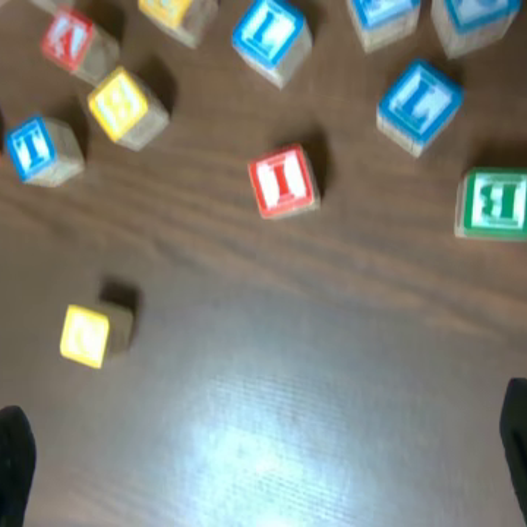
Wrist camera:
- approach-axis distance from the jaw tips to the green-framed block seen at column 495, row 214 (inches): 5.6
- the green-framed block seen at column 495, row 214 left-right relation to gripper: right
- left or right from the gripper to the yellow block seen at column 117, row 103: left
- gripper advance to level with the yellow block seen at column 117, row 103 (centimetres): 21.7
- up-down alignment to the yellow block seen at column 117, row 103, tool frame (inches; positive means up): 1.6
